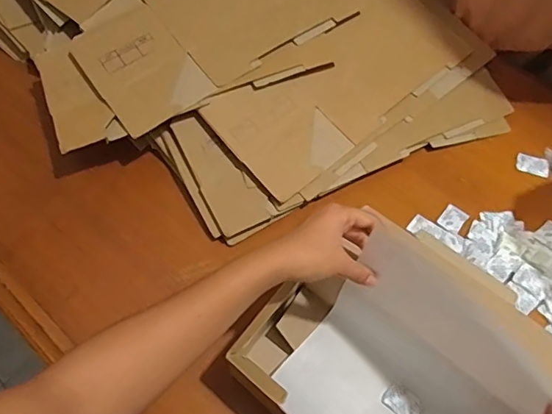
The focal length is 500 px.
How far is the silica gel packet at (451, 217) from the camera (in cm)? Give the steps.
Edges: (460, 209), (445, 230)
Physical size ≈ 3.3 cm
Size in the image = √((460 − 445)² + (230 − 209)²) = 26 px
Distance = focal length × physical size / size in the image = 500 × 3.3 / 26 = 63.5 cm
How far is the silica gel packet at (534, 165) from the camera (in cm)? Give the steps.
Edges: (515, 161), (549, 170)
Physical size ≈ 4.9 cm
Size in the image = √((549 − 515)² + (170 − 161)²) = 35 px
Distance = focal length × physical size / size in the image = 500 × 4.9 / 35 = 70.0 cm
